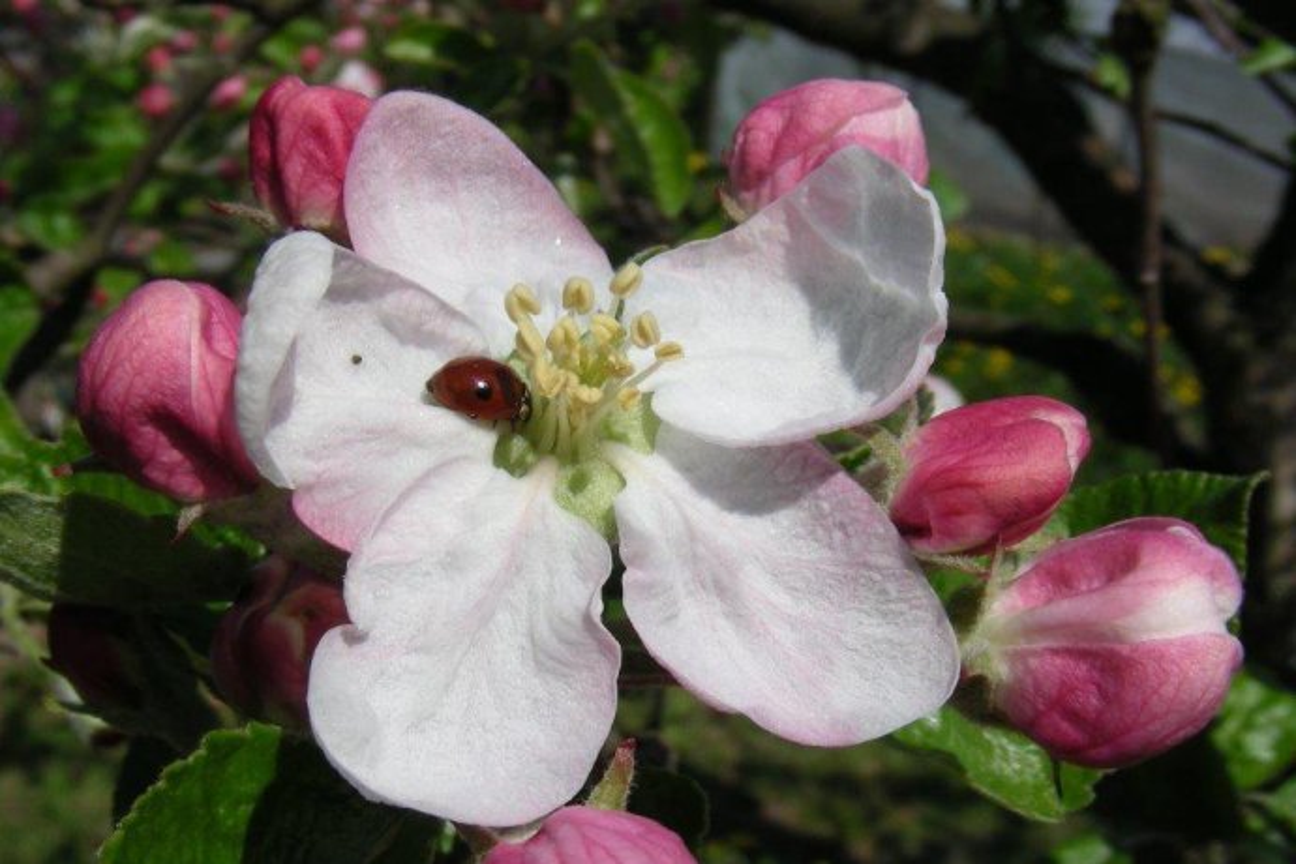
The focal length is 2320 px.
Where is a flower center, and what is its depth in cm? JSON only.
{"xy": [584, 362], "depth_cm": 13.4}
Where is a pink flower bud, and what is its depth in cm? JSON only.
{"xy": [1113, 641], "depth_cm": 12.4}
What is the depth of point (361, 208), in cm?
12.8
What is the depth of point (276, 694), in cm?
12.7
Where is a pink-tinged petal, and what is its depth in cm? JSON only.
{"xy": [471, 653], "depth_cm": 11.9}
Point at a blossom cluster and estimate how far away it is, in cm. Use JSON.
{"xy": [631, 463], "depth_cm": 13.2}
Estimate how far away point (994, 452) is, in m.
0.125
